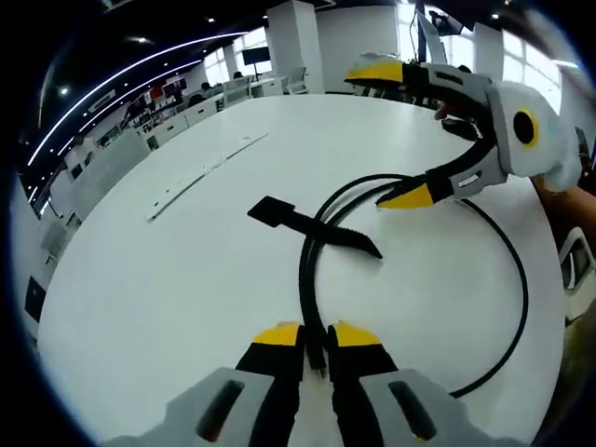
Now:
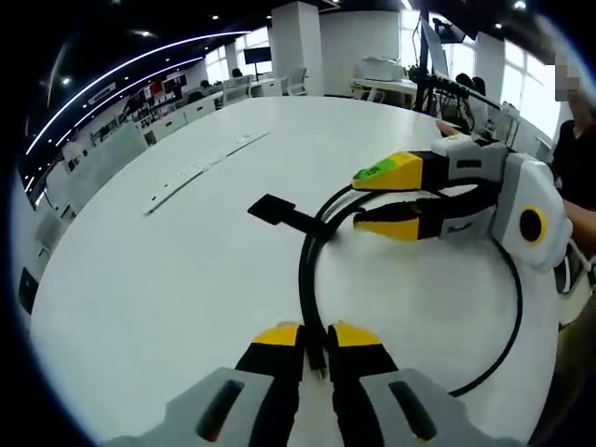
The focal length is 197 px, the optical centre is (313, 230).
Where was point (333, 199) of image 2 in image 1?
[333, 198]
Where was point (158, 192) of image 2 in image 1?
[160, 197]
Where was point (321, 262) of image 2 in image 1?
[322, 262]
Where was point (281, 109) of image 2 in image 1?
[281, 109]
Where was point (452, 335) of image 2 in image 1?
[454, 335]
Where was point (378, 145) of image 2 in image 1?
[378, 141]
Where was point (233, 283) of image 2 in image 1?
[234, 286]
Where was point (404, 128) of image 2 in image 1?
[405, 122]
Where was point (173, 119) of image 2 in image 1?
[175, 123]
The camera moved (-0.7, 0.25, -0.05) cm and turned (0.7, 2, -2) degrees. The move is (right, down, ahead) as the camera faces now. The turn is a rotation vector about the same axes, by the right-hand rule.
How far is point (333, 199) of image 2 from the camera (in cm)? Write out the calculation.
Same point in image 1: (333, 198)
Lens distortion: small
Without the rotation = (333, 198) rotated by (-0.7, -2, 2) degrees = (327, 201)
Shift in x = 327 - 333 = -6 px, too small to triangulate
Estimated depth ≈ 20.9 cm
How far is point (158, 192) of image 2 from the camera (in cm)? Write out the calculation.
Same point in image 1: (160, 197)
Lens distortion: too large to triangulate
Estimated depth ≈ 26.8 cm
